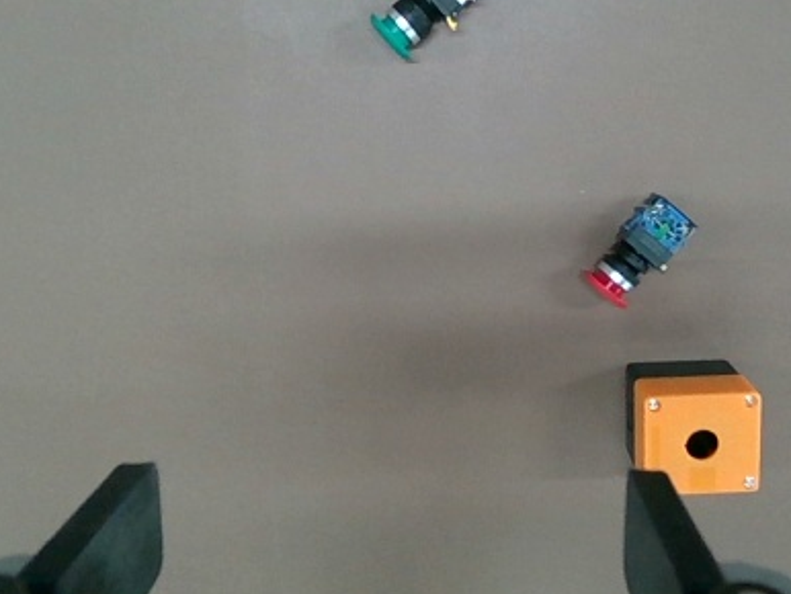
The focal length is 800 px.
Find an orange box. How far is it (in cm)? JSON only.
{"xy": [695, 410], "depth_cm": 52.1}
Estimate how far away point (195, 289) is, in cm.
58.0
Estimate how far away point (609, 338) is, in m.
0.580
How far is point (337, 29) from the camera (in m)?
0.549
